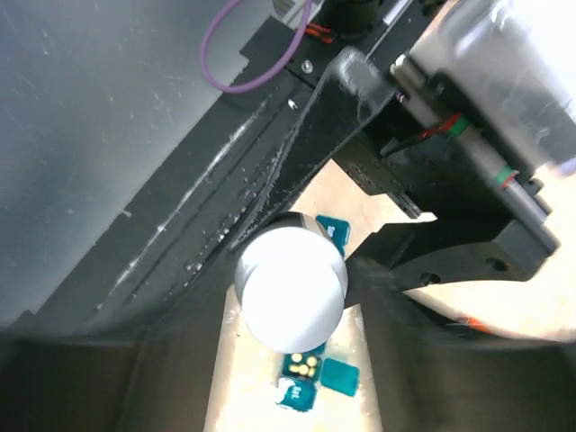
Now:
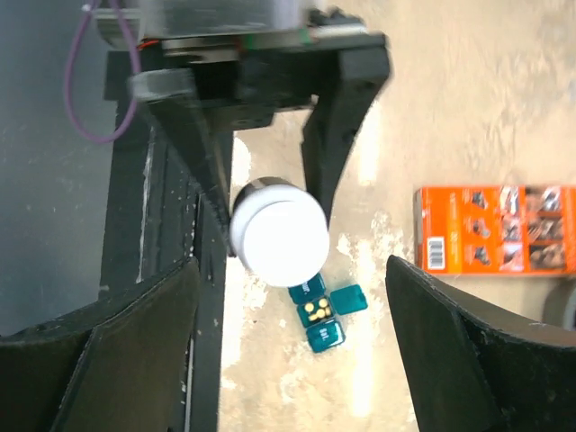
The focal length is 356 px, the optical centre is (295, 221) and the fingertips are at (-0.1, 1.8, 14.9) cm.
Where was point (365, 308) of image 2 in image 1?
[351, 396]
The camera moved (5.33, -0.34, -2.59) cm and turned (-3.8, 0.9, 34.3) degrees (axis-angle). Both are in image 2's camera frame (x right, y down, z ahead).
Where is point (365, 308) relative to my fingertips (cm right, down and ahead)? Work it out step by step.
Match in image 1: (351, 396)
Lens distortion: small
Corrected for the turn = (351, 396) rotated by (3.8, -0.9, -34.3) degrees = (424, 310)
Disparity in x = 424 - 365 = 59 px
Pixels from centre = 424 - 295 = 129 px
Depth = (focal length * move right - pixels from centre * move ahead) / disparity = (356 * 5.33 - 129 * (-2.59)) / 59 = (1897.48 - (-334.11)) / 59 = 2231.59 / 59 = 37.8 cm
Right of the camera: about 7.6 cm
Down from the camera: about 9.3 cm
Offset = (right, down, depth) - fingertips = (7.6, 9.3, 37.8) - (-0.1, 1.8, 14.9) = (7.7, 7.5, 22.9) cm
Is that point where the fingertips would close? no
